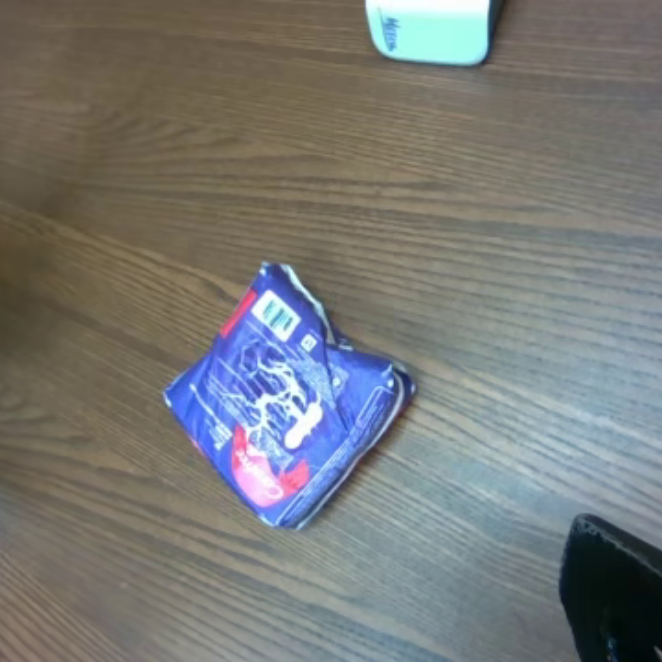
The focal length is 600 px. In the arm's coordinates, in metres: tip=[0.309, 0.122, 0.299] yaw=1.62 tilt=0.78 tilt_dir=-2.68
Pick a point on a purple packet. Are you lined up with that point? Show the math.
Purple packet: at (285, 403)
Spot straight below the gripper: (455, 507)
Offset right in the image ≈ -0.090 m
Offset up in the image ≈ 0.062 m
Image right, in the arm's axes = (cos(yaw), sin(yaw)) = (cos(1.62), sin(1.62)) = (-0.049, 0.999)
Image up, in the arm's axes = (-sin(yaw), cos(yaw)) = (-0.999, -0.049)
Move = offset right · image right + offset up · image up = -0.090 · (-0.049, 0.999) + 0.062 · (-0.999, -0.049) = (-0.058, -0.093) m
New position = tip + move = (0.309, 0.122) + (-0.058, -0.093) = (0.251, 0.029) m
Distance to move = √((-0.058)² + (-0.093)²) = 0.110 m
Lined up (within 0.02 m)? 0.110 ≥ 0.02, so no
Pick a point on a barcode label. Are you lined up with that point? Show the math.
Barcode label: at (273, 313)
Spot straight below the gripper: (455, 507)
Offset right in the image ≈ -0.099 m
Offset up in the image ≈ 0.121 m
Image right, in the arm's axes = (cos(yaw), sin(yaw)) = (cos(1.62), sin(1.62)) = (-0.049, 0.999)
Image up, in the arm's axes = (-sin(yaw), cos(yaw)) = (-0.999, -0.049)
Move = offset right · image right + offset up · image up = -0.099 · (-0.049, 0.999) + 0.121 · (-0.999, -0.049) = (-0.116, -0.105) m
New position = tip + move = (0.309, 0.122) + (-0.116, -0.105) = (0.193, 0.017) m
Distance to move = √((-0.116)² + (-0.105)²) = 0.156 m
Lined up (within 0.02 m)? 0.156 ≥ 0.02, so no
